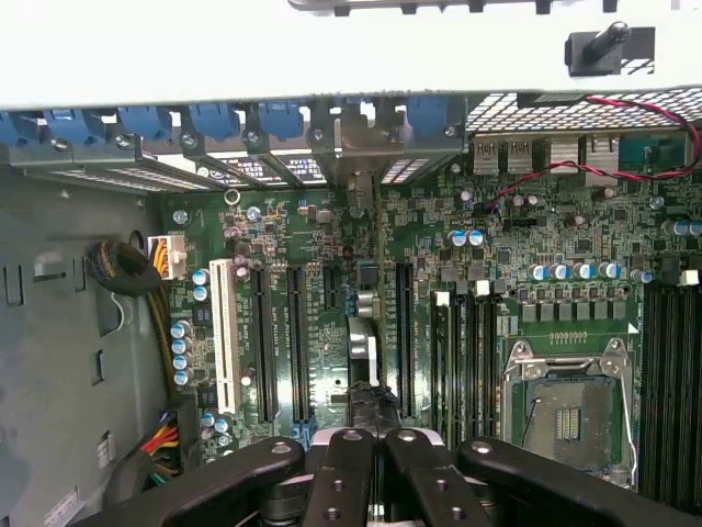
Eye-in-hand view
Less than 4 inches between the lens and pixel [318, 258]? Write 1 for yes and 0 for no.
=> 0
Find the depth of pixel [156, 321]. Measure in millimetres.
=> 243
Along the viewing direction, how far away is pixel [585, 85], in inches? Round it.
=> 4
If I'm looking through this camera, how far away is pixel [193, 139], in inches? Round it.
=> 5
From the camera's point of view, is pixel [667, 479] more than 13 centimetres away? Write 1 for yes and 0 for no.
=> 1
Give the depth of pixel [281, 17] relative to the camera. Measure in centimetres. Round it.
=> 9
